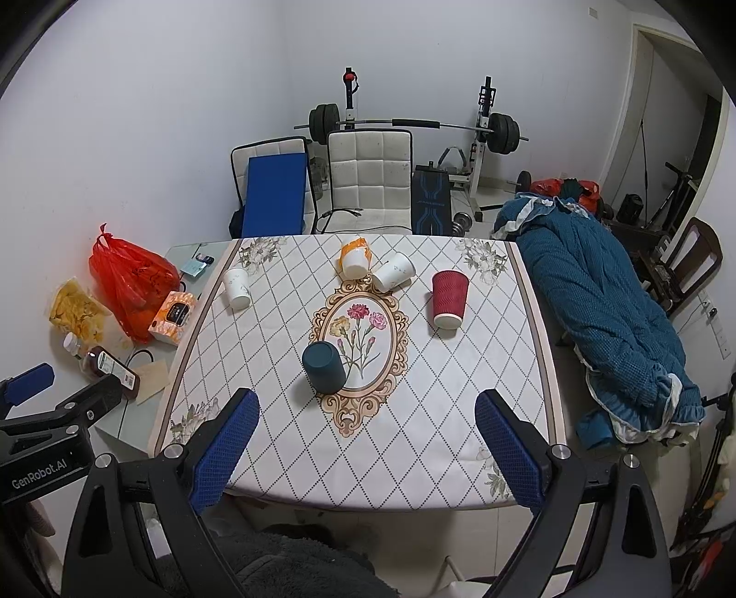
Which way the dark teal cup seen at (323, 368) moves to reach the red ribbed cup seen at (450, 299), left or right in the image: right.
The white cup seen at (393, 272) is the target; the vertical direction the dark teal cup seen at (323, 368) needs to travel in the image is up.
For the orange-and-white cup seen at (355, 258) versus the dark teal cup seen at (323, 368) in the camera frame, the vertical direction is up.
